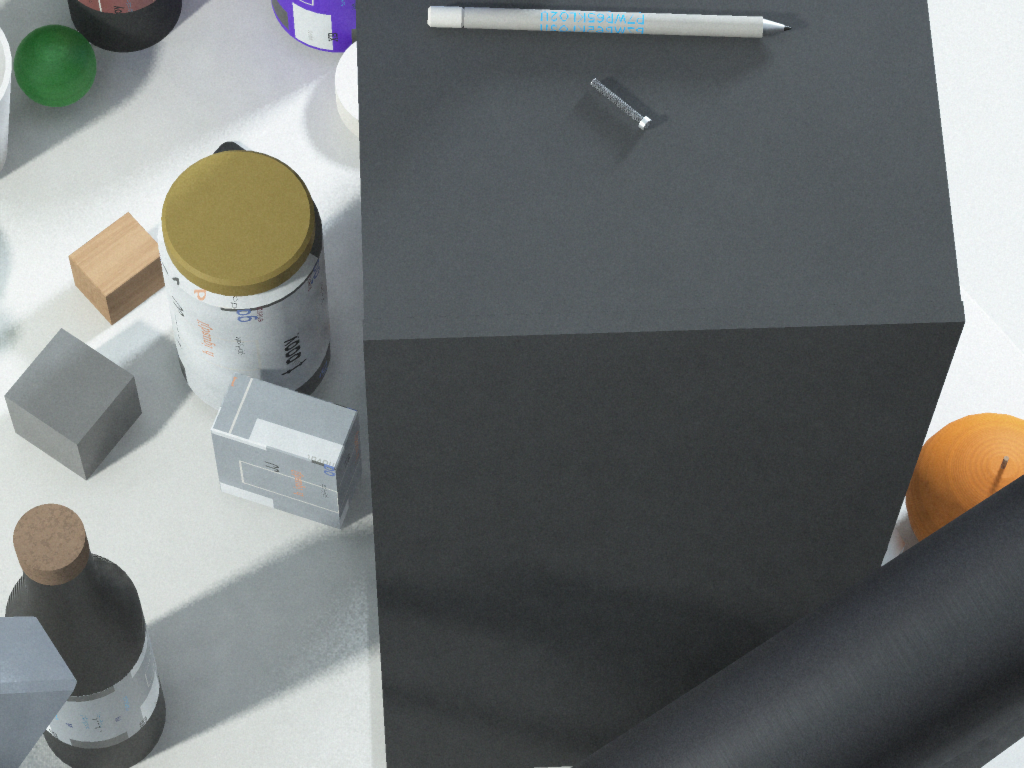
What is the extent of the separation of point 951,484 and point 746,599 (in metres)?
0.223

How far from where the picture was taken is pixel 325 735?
152.5 cm

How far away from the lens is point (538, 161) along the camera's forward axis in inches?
43.55

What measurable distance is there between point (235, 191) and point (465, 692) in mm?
259

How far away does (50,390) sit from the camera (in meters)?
1.548

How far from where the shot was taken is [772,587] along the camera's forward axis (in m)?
1.310

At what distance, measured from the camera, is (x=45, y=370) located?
1.552 metres

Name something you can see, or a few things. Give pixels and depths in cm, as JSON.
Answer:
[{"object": "block", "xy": [118, 268], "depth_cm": 158.8}]

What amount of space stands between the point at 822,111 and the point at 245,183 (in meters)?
0.430

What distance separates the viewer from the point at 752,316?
108.2cm

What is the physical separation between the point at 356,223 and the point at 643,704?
33.4 cm

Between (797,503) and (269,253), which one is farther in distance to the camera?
(269,253)

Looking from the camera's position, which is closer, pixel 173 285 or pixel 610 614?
pixel 610 614

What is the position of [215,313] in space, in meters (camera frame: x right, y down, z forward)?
(-0.138, -0.033, 1.480)

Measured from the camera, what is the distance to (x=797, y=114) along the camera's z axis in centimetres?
111.6

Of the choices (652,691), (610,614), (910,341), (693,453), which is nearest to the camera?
(910,341)

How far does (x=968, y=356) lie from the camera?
5.298ft

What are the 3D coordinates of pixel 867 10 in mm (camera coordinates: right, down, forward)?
(127, -134, 1134)
